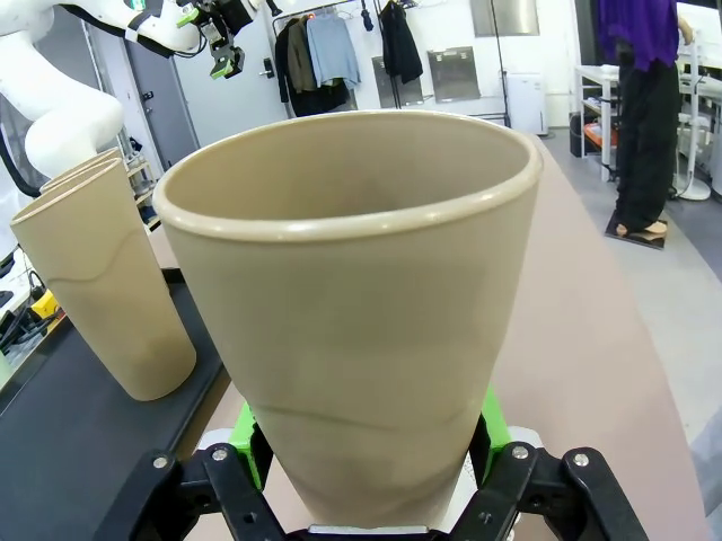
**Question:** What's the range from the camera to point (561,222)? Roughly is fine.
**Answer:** approx. 36 cm

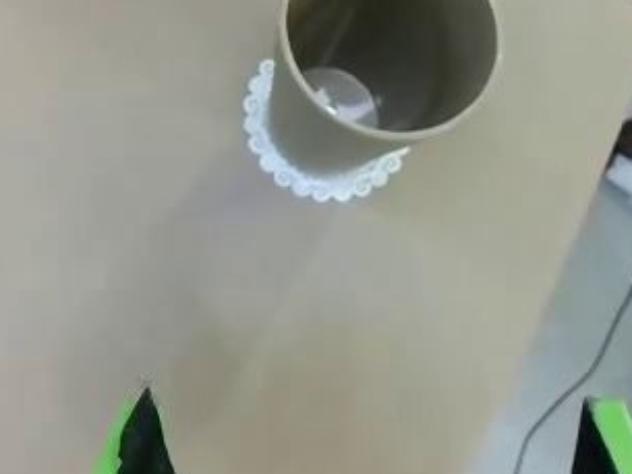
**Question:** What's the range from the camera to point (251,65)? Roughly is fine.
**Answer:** approx. 42 cm

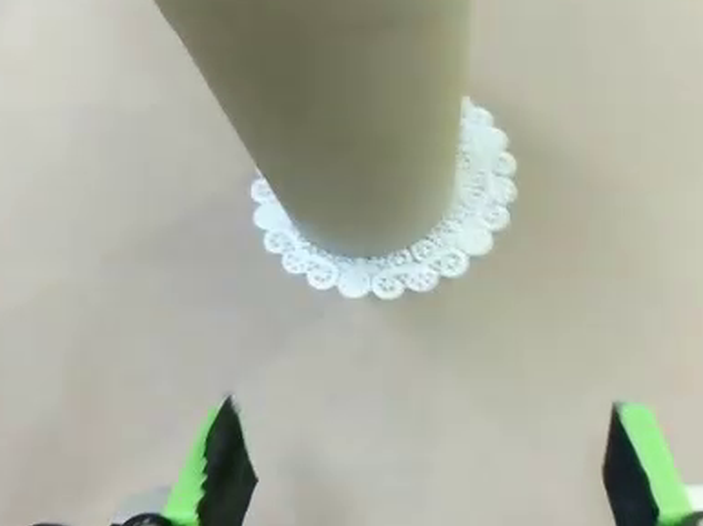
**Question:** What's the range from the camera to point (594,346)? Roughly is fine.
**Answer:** approx. 20 cm

